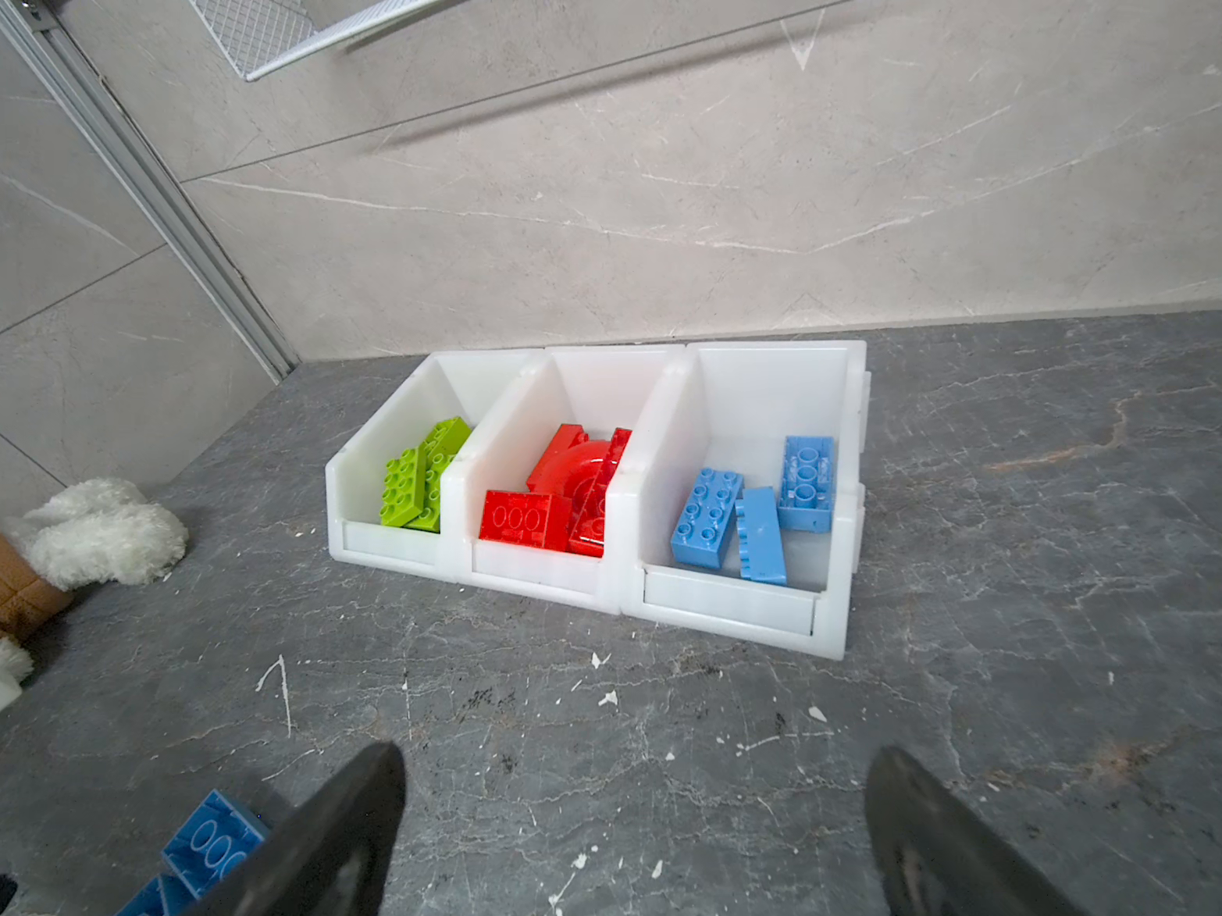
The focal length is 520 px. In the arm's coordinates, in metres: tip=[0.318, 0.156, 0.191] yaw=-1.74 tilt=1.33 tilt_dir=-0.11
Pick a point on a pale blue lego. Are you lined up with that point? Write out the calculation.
Pale blue lego: at (696, 541)
Where the gripper would land if it went straight down: below the image
Offset right in the image: about 0.007 m
Offset up in the image: about 0.178 m
Image right, in the arm's axes = (cos(yaw), sin(yaw)) = (cos(-1.74), sin(-1.74)) = (-0.168, -0.986)
Image up, in the arm's axes = (-sin(yaw), cos(yaw)) = (0.986, -0.168)
Move = offset right * image right + offset up * image up = 0.007 * (-0.168, -0.986) + 0.178 * (0.986, -0.168) = (0.174, -0.037) m
Target = tip + move = (0.318, 0.156) + (0.174, -0.037) = (0.492, 0.119) m
Distance to move = sqrt(0.174^2 + (-0.037)^2) = 0.178 m
Lined up (within 0.02 m)? 0.178 >= 0.02, so no
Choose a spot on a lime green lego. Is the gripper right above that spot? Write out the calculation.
Lime green lego: at (411, 493)
Where the gripper would land if it went straight down: below the image
Offset right in the image: about -0.196 m
Offset up in the image: about 0.246 m
Image right, in the arm's axes = (cos(yaw), sin(yaw)) = (cos(-1.74), sin(-1.74)) = (-0.168, -0.986)
Image up, in the arm's axes = (-sin(yaw), cos(yaw)) = (0.986, -0.168)
Move = offset right * image right + offset up * image up = -0.196 * (-0.168, -0.986) + 0.246 * (0.986, -0.168) = (0.275, 0.152) m
Target = tip + move = (0.318, 0.156) + (0.275, 0.152) = (0.593, 0.308) m
Distance to move = sqrt(0.275^2 + 0.152^2) = 0.314 m
Lined up (within 0.02 m)? 0.314 >= 0.02, so no
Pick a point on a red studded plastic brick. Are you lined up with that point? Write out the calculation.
Red studded plastic brick: at (520, 518)
Where the gripper would land if it went straight down: below the image
Offset right in the image: about -0.103 m
Offset up in the image: about 0.199 m
Image right, in the arm's axes = (cos(yaw), sin(yaw)) = (cos(-1.74), sin(-1.74)) = (-0.168, -0.986)
Image up, in the arm's axes = (-sin(yaw), cos(yaw)) = (0.986, -0.168)
Move = offset right * image right + offset up * image up = -0.103 * (-0.168, -0.986) + 0.199 * (0.986, -0.168) = (0.214, 0.068) m
Target = tip + move = (0.318, 0.156) + (0.214, 0.068) = (0.532, 0.224) m
Distance to move = sqrt(0.214^2 + 0.068^2) = 0.225 m
Lined up (within 0.02 m)? 0.225 >= 0.02, so no
